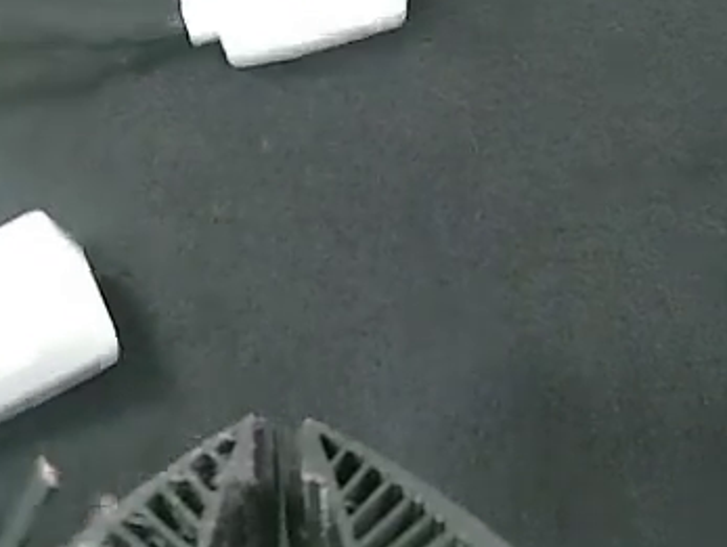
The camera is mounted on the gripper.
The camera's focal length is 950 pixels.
Estimate the distance from the camera to pixel x=357, y=91. I need it in cm.
Along the camera's viewing axis, pixel x=357, y=91 is 24.4 cm out.
i need the depth for pixel x=210, y=187
I need it in cm.
The image puts pixel x=210, y=187 at a depth of 23.3 cm.
Can you tell how far pixel x=449, y=313 is from the camera? I need it in cm.
Pixel x=449, y=313 sits 21.3 cm from the camera.
Estimate how far from the lens pixel x=342, y=304 is. I need it in cm.
Pixel x=342, y=304 appears at a camera distance of 21.6 cm.
Say the depth of pixel x=493, y=51. I need it in cm.
The distance between the camera and pixel x=493, y=51 comes out to 24.7 cm.
Less than 20 cm from the camera: is that where pixel x=652, y=70 is? (Y/N)
N
How far is pixel x=386, y=160 from me, looking through this camera? I need it in cm.
In camera coordinates, pixel x=386, y=160 has a depth of 23.3 cm.
